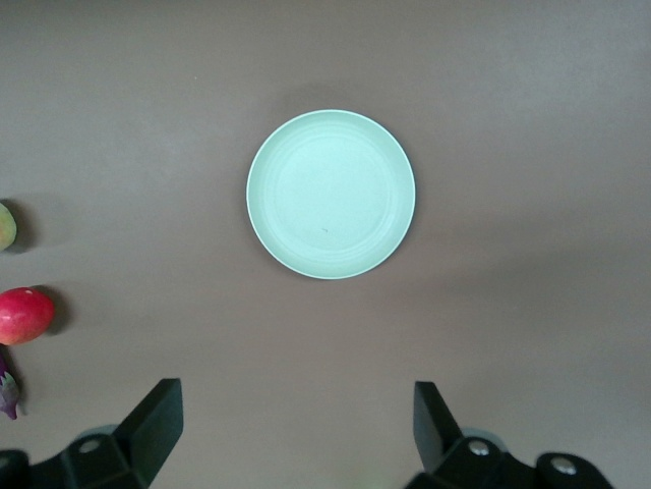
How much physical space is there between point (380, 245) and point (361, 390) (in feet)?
0.754

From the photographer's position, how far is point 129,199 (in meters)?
0.554

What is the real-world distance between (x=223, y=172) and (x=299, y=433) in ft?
1.360

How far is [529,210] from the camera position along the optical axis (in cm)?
54.9

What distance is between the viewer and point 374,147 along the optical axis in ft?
1.736

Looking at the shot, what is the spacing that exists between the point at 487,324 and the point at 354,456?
296mm

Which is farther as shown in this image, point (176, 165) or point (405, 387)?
point (405, 387)

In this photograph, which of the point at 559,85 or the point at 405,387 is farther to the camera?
the point at 405,387

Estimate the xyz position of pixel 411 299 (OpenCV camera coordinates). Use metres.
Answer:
(0.121, 0.077, 0.574)

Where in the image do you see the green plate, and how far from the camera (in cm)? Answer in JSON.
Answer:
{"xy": [332, 194], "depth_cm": 54.6}

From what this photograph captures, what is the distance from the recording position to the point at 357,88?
0.523m

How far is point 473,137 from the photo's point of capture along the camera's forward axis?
53.3 cm

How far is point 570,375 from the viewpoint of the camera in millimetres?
593

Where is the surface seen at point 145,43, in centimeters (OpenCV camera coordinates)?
(-24.1, -26.8, 51.5)

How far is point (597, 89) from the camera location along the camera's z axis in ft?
1.704

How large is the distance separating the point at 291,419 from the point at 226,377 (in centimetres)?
12.1

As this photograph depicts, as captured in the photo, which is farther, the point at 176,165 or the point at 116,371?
the point at 116,371

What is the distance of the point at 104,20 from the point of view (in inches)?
20.11
